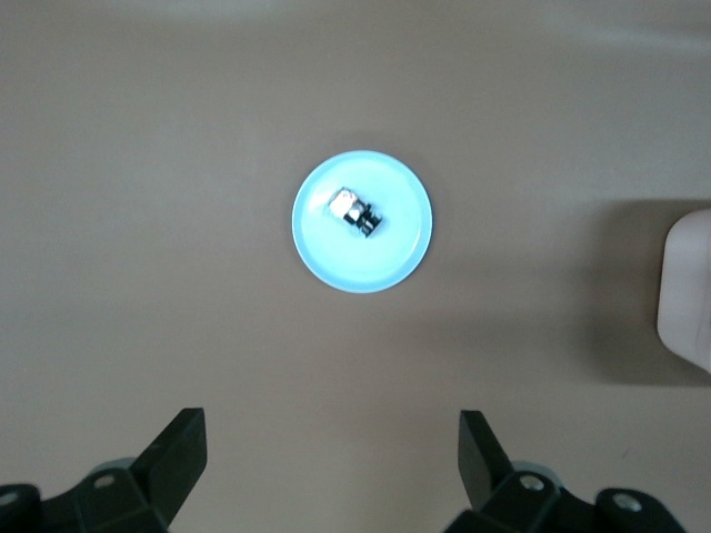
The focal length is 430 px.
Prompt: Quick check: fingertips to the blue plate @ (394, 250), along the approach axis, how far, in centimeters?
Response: Approx. 42.7 centimeters.

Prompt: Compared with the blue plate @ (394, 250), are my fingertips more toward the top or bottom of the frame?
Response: The fingertips are nearer the bottom of the frame than the blue plate @ (394, 250).

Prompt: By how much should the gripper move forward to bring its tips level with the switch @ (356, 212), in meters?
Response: Around 0.415 meters to go.

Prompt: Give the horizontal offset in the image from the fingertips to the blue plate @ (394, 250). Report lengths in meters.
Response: Something like 0.058 meters to the right.

